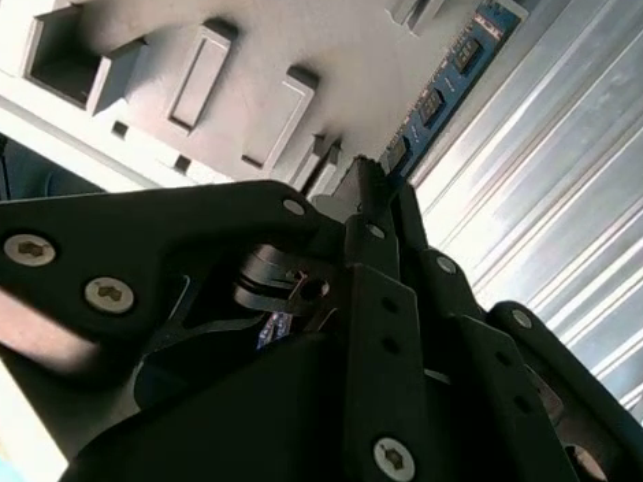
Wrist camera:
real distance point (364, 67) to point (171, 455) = 0.247 m
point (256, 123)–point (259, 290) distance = 0.192 m
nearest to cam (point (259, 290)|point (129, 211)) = point (129, 211)
